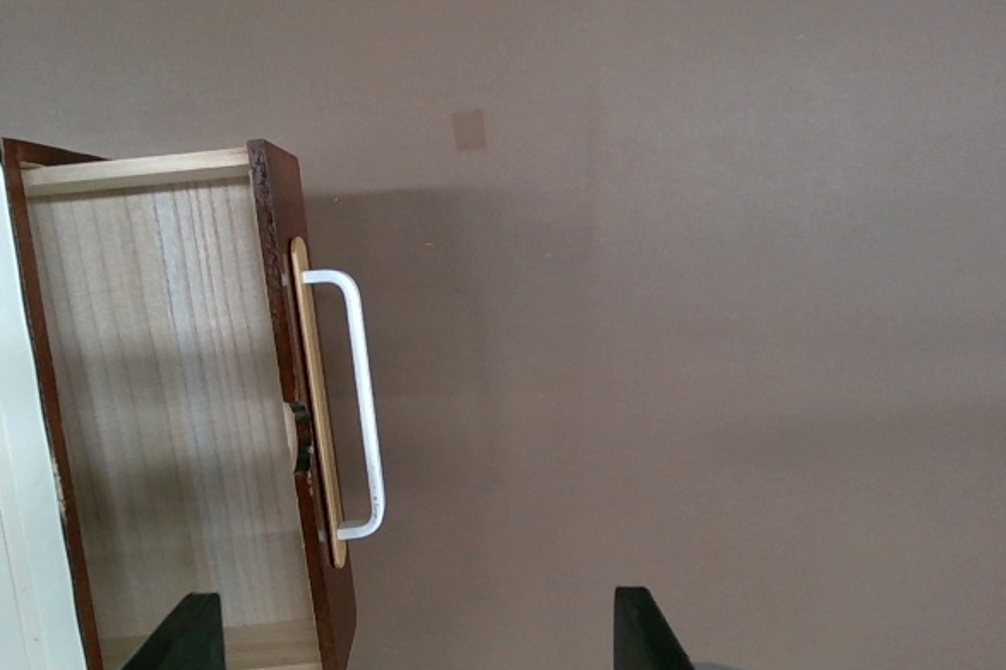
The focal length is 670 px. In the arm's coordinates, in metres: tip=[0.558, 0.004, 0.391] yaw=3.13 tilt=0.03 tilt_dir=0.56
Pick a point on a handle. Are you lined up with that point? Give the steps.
Handle: pixel (314, 276)
Going straight down, the gripper lands at: (458, 332)
Offset right in the picture ≈ -0.079 m
Offset up in the picture ≈ 0.056 m
Picture right, in the arm's axes = (cos(yaw), sin(yaw)) = (cos(3.13), sin(3.13)) = (-1.000, 0.012)
Picture up, in the arm's axes = (-sin(yaw), cos(yaw)) = (-0.012, -1.000)
Move = offset right × picture right + offset up × picture up = -0.079 × (-1.000, 0.012) + 0.056 × (-0.012, -1.000) = (0.078, -0.057) m
Target = tip + move = (0.558, 0.004) + (0.078, -0.057) = (0.636, -0.053) m
Distance to move = √(0.078² + (-0.057)²) = 0.097 m
Lined up (within 0.02 m)? 0.097 ≥ 0.02, so no
